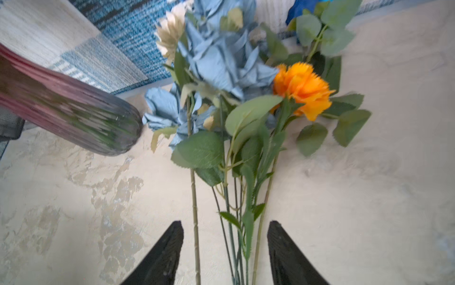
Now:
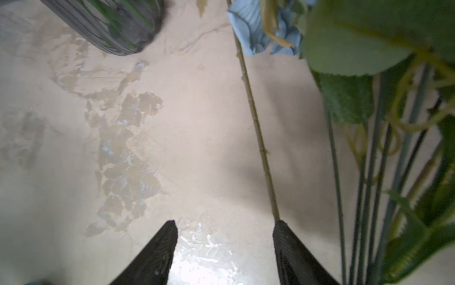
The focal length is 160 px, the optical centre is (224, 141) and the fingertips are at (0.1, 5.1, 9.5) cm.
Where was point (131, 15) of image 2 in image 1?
[121, 134]
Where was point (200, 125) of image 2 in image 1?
[167, 192]
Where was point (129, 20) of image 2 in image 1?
[118, 137]
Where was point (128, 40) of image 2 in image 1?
[120, 147]
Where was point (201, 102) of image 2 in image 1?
[166, 177]
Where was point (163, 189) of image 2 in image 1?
[145, 243]
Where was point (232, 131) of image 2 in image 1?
[185, 193]
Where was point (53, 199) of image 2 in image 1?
[64, 274]
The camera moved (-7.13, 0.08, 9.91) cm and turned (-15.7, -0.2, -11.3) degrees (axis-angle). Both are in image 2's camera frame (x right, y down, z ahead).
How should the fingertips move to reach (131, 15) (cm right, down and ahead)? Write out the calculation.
Same point in image 1: (121, 134)
Lens distortion: small, but non-square pixels can throw off triangulation
Depth ~ 16.9 cm
Right of the camera ~ -9.9 cm
Down from the camera ~ -12.3 cm
Offset = (right, down, depth) - fingertips = (-9.9, -12.3, 16.9) - (0.1, 5.1, 9.5) = (-10.0, -17.4, 7.4) cm
Between the fingers? no
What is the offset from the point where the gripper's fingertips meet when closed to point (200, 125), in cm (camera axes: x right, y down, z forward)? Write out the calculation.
Same point in image 1: (167, 192)
Lens distortion: small
Corrected for the turn = (167, 192) rotated by (15.7, 0.2, 11.3) degrees = (165, 135)
Shift in x = 165 - 200 = -35 px
Pixels from centre = 165 - 224 = -59 px
Depth = (focal length * move right - pixels from centre * move ahead) / shift = (160 * (-7.13) - (-59) * 9.91) / (-35) = (-1140.8 - (-584.69)) / (-35) = -556.11 / (-35) = 15.9 cm
Right of the camera = (x - centre x) * depth / focal length = (200 - 224) * 15.9 / 160 = -2.4 cm
Down from the camera = (y - centre y) * depth / focal length = (125 - 141) * 15.9 / 160 = -1.6 cm
Offset = (right, down, depth) - fingertips = (-2.4, -1.6, 15.9) - (0.1, 5.1, 9.5) = (-2.5, -6.7, 6.4) cm
Between the fingers? no
